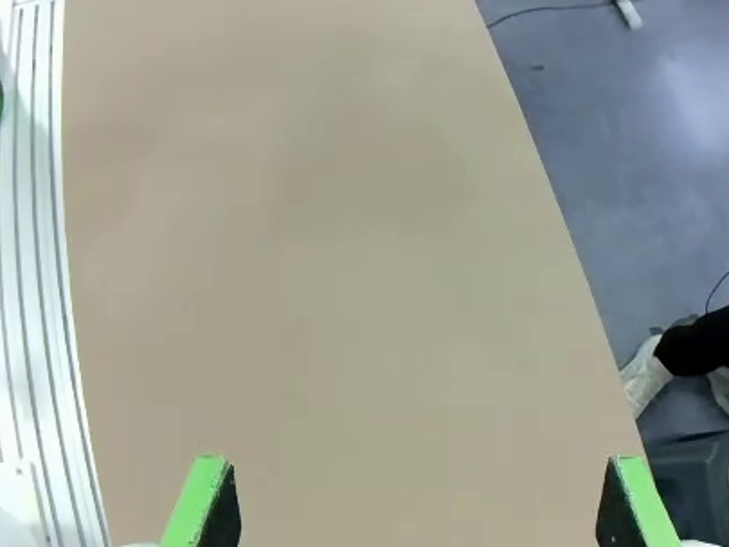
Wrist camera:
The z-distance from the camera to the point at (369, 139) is 799 millimeters.
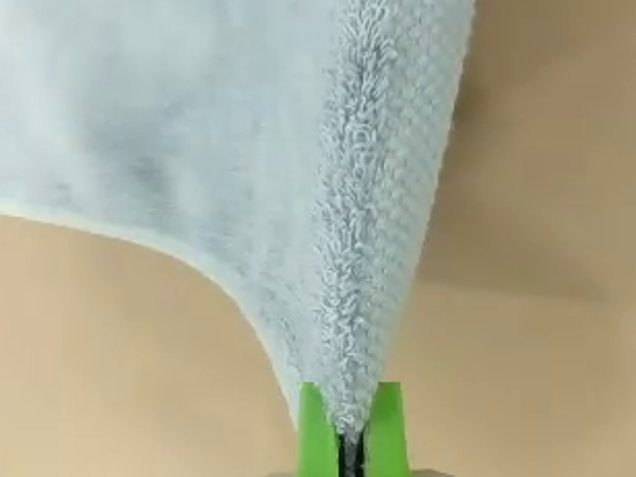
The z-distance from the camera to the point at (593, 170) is 231 millimeters.
